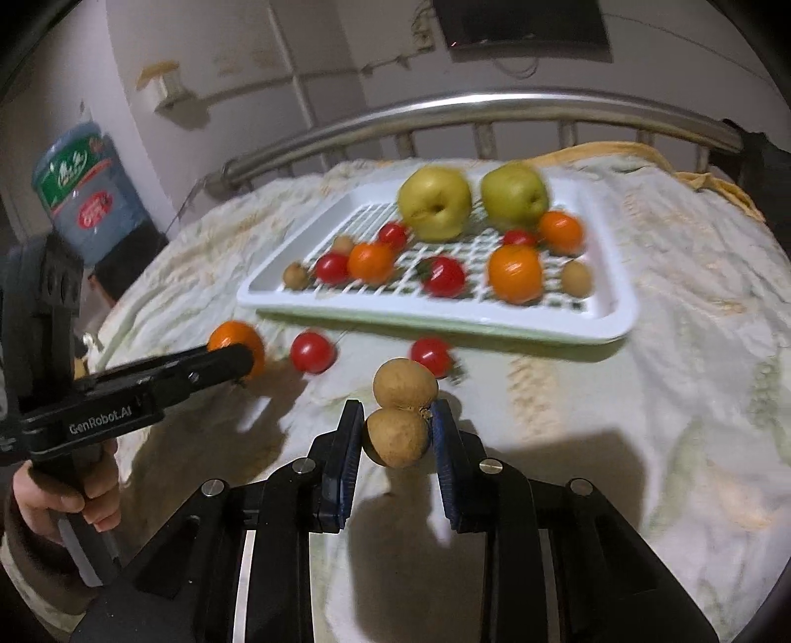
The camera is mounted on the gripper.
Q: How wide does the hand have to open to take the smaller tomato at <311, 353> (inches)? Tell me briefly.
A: That'd be about 1.2 inches.
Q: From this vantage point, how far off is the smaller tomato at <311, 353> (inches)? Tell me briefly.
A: Roughly 7.7 inches from the viewpoint.
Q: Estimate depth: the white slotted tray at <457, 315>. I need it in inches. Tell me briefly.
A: Somewhere near 6.3 inches.
